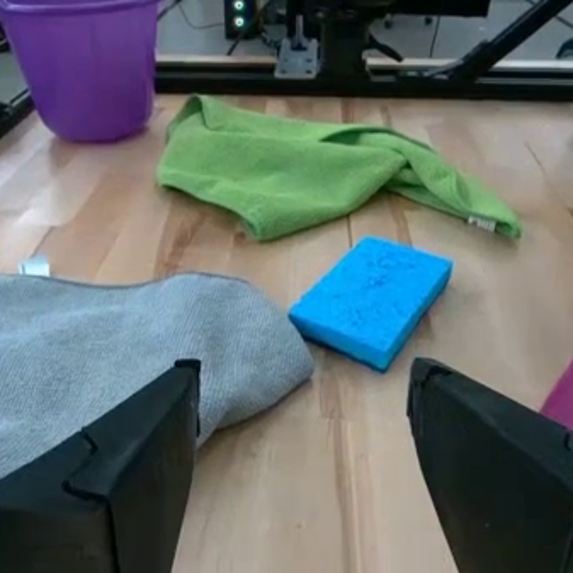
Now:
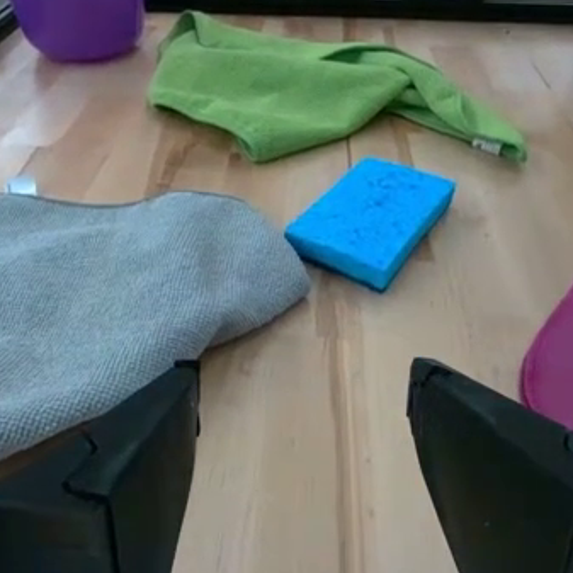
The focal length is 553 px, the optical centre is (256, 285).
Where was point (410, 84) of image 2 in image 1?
[406, 164]
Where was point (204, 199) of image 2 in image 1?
[211, 282]
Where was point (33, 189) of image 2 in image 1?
[46, 270]
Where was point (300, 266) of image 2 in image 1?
[303, 347]
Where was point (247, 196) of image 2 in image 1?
[252, 277]
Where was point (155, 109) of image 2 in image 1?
[163, 189]
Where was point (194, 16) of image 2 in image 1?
[201, 99]
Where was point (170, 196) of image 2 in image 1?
[178, 278]
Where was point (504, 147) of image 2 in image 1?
[498, 224]
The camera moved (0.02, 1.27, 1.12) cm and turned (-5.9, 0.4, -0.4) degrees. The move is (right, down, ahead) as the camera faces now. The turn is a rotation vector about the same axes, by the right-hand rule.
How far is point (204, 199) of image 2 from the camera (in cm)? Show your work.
In image 1: (211, 282)
Lens distortion: small
With the camera's turn undone = (211, 282) rotated by (5.9, -0.4, 0.4) degrees = (207, 224)
Parallax in y = 224 − 199 = 25 px
Pixels from centre = 224 − 285 = -61 px
Depth = (focal length × move down − pixels from centre × move ahead) ÷ parallax = (553 × 1.27 − (-61) × 1.12) ÷ 25 = (702.31 − (-68.32)) ÷ 25 = 770.63 ÷ 25 = 30.8 cm
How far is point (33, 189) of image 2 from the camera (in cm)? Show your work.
In image 1: (46, 270)
Lens distortion: small
With the camera's turn undone = (46, 270) rotated by (5.9, -0.4, 0.4) degrees = (40, 211)
Parallax in y = 211 − 189 = 22 px
Pixels from centre = 211 − 285 = -74 px
Depth = (focal length × move down − pixels from centre × move ahead) ÷ parallax = (553 × 1.27 − (-74) × 1.12) ÷ 22 = (702.31 − (-82.88)) ÷ 22 = 785.19 ÷ 22 = 35.7 cm
